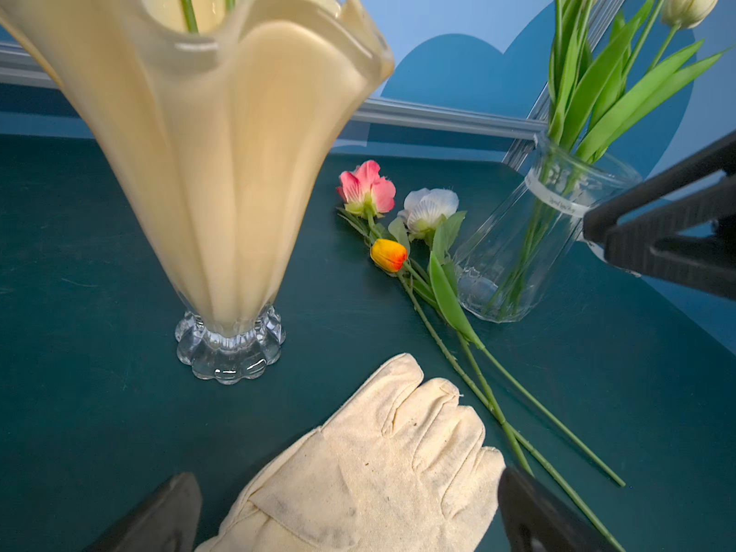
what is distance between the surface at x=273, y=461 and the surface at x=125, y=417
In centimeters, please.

10.6

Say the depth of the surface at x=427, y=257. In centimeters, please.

42.1

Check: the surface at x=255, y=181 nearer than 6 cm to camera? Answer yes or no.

no

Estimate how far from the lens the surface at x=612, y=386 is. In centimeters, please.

36.4

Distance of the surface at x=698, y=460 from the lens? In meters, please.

0.330

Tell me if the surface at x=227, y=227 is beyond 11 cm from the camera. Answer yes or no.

yes

